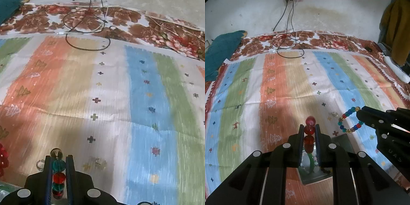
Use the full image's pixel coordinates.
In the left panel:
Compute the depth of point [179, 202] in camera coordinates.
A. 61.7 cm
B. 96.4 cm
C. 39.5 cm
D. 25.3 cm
D
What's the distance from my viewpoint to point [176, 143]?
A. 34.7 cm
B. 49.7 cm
A
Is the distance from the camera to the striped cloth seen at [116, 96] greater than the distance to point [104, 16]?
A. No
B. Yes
A
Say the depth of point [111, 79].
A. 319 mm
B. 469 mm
B
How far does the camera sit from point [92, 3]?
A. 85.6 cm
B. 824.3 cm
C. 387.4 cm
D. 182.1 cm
A
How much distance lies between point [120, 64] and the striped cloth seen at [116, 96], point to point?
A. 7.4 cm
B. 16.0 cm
B
